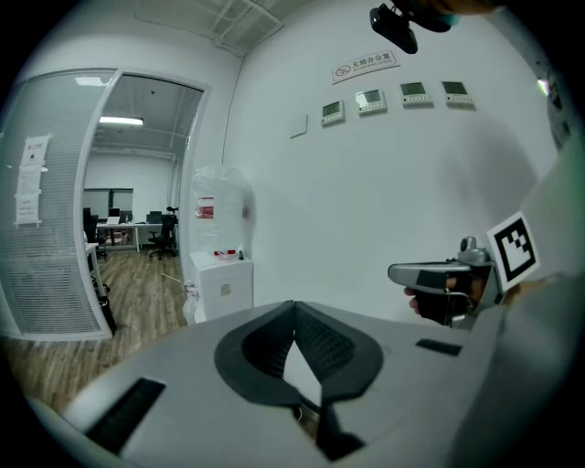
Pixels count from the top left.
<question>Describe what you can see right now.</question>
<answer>A wide, round-edged view shows dark gripper fingers in front, a white wall with four small control panels and a sign, a water dispenser, a marked device held at the right, and an open doorway leading to a room with desks and chairs.</answer>
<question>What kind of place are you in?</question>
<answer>I'm in an indoor office space with white walls and a wood-look floor.</answer>
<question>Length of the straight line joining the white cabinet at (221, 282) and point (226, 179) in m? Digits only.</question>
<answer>0.48</answer>
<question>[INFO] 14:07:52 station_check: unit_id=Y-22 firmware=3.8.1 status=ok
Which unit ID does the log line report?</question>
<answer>The log line reports unit ID Y-22.</answer>
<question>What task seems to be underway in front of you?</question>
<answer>Someone seems to be holding up a handheld gripper with a square black-and-white marker on it, but no specific task is clear.</answer>
